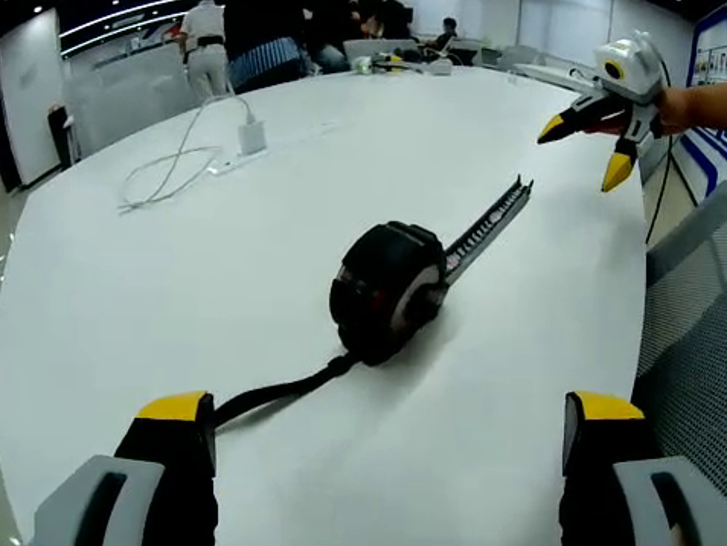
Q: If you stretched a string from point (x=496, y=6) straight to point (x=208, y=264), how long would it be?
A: 621.9 centimeters
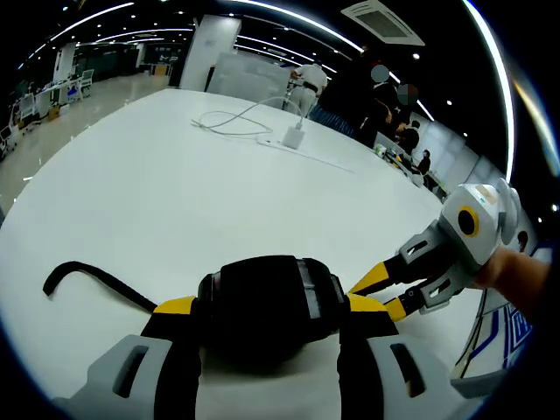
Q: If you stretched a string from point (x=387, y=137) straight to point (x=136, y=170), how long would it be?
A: 150.1 centimeters
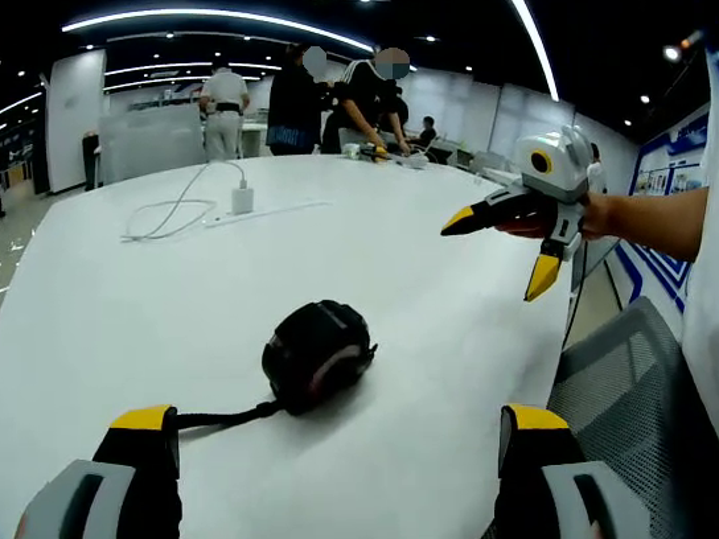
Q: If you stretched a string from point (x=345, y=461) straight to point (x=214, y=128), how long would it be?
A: 293.2 centimeters
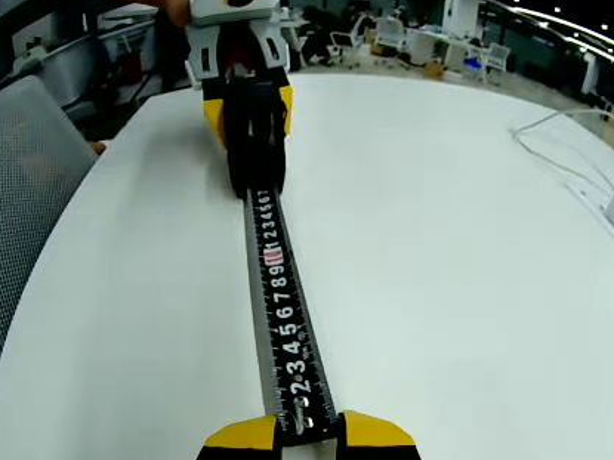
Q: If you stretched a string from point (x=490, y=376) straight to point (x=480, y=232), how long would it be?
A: 12.1 centimeters
